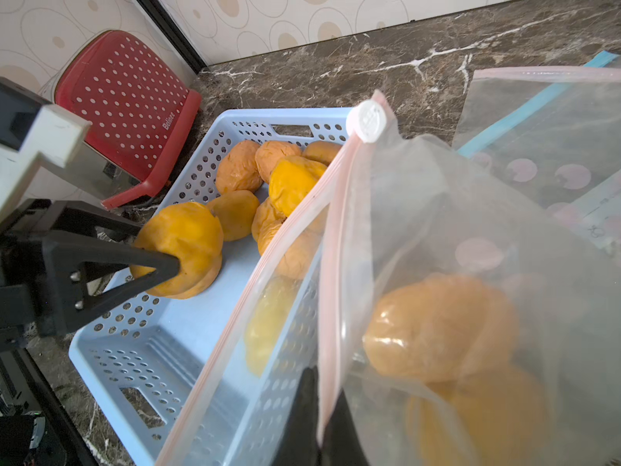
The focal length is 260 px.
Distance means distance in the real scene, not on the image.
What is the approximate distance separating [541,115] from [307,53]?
1.385ft

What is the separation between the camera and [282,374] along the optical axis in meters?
0.203

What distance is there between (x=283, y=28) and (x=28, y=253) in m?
0.610

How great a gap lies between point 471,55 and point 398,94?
0.334 ft

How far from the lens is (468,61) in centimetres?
33.8

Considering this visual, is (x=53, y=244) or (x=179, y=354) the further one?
(x=179, y=354)

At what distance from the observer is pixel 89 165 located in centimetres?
45.2

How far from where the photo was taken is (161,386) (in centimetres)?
29.3

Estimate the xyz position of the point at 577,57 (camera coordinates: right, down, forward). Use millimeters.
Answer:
(294, -180, 275)

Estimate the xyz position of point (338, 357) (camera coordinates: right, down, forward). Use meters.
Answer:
(0.009, 0.036, 0.081)

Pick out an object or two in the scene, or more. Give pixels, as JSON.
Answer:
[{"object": "clear zipper bag", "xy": [472, 241]}]

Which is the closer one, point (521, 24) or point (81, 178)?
point (521, 24)

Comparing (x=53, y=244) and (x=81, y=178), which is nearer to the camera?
(x=53, y=244)

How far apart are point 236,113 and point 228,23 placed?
41.2 cm

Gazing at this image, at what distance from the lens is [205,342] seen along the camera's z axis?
0.324m

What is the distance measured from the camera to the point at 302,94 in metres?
0.470

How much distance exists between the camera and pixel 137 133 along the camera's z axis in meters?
0.462

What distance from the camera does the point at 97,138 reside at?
0.413 m
